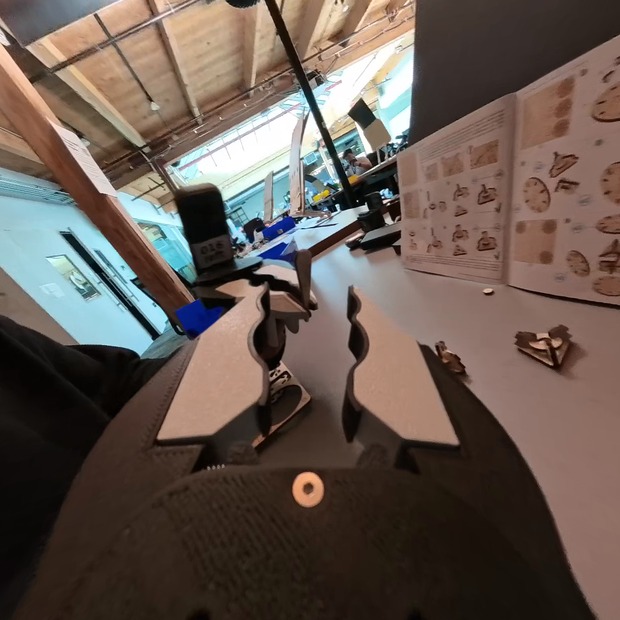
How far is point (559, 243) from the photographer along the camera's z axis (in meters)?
0.212

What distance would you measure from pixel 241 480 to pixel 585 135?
0.291m

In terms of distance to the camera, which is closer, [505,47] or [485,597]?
[485,597]

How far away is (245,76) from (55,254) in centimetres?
445.8

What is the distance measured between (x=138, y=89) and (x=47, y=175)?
2012mm

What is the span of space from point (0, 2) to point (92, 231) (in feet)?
13.882

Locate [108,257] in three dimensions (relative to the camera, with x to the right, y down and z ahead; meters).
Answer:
(-3.833, -1.004, 4.944)

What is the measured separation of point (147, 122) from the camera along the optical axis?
460.0 centimetres

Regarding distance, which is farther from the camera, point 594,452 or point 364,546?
point 594,452

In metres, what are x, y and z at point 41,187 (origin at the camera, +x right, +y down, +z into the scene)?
(-3.970, -1.810, 3.842)

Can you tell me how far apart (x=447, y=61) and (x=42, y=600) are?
478mm

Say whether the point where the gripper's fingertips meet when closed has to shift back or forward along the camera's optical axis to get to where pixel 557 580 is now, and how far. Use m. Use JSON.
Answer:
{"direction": "back", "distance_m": 0.110}

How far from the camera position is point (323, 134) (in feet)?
5.037

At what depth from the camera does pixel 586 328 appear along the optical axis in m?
0.187

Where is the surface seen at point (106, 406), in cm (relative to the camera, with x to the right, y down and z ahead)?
(-26.6, 12.6, 34.0)

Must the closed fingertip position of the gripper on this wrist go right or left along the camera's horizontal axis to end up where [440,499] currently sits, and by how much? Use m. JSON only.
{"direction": "right", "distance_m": 0.024}

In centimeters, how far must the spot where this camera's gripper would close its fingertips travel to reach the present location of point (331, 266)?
51.7

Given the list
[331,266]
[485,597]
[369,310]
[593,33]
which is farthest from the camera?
[331,266]

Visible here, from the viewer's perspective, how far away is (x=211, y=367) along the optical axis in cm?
8.2

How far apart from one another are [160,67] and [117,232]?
144.52 inches

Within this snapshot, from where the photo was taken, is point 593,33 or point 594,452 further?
point 593,33

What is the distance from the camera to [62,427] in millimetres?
266

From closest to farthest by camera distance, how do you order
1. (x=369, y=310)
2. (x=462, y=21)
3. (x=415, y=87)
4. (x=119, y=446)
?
(x=119, y=446)
(x=369, y=310)
(x=462, y=21)
(x=415, y=87)

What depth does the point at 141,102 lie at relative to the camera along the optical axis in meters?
4.120

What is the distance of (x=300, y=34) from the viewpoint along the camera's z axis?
460.5 cm

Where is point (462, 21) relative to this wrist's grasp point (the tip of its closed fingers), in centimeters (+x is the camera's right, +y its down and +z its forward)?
(16.6, -29.9, 13.0)

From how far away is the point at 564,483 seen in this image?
4.95 inches
